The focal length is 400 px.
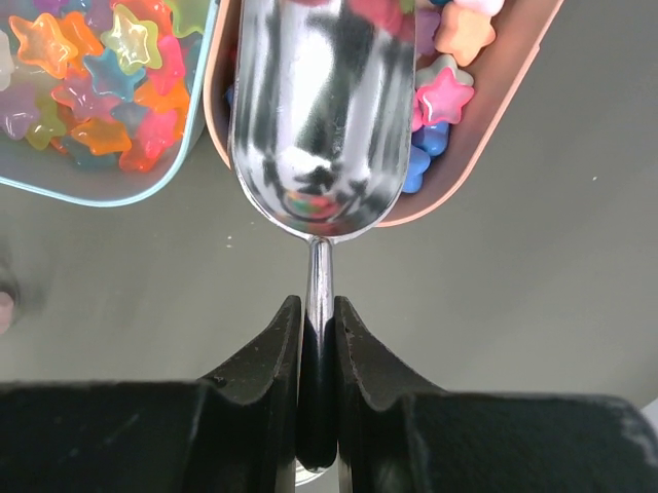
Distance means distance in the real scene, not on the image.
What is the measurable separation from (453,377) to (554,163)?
0.157 m

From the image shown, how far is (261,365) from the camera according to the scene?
0.086 m

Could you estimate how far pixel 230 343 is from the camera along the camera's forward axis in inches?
9.83

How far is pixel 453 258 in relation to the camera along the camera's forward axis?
0.227 meters

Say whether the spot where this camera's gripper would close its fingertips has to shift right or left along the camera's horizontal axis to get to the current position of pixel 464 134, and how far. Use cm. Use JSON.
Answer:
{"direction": "right", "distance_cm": 5.8}

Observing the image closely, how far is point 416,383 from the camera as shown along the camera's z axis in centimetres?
8.0

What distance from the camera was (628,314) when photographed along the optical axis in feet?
0.853

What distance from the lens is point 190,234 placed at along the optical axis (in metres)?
0.208

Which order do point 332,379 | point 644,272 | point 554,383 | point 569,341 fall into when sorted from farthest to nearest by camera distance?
point 554,383
point 569,341
point 644,272
point 332,379

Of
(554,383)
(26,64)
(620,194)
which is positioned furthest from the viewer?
(554,383)

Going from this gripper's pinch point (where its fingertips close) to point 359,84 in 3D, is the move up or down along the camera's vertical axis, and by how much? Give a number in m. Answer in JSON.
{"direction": "up", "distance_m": 0.068}

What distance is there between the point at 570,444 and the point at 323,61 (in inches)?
4.33

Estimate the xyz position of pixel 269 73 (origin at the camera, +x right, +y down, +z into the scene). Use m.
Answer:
(-0.017, -0.051, 0.116)

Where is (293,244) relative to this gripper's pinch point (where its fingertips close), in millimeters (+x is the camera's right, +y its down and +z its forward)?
(-15, -23, 66)

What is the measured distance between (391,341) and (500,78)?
0.167 metres

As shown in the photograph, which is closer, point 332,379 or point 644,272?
point 332,379

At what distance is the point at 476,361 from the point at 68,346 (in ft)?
0.858

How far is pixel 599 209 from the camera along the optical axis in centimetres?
21.7

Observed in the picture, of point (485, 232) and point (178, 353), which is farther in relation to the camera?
point (178, 353)

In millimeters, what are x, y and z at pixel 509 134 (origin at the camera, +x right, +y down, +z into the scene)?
(86, -55, 191)

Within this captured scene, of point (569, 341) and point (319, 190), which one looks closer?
point (319, 190)

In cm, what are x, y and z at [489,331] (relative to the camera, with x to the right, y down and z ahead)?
(10.4, 5.2, 25.9)

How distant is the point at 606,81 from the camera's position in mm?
181

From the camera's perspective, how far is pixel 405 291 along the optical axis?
0.237 m

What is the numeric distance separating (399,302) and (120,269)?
158 millimetres

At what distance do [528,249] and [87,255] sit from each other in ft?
0.791

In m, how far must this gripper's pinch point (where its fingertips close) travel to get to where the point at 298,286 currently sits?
0.082
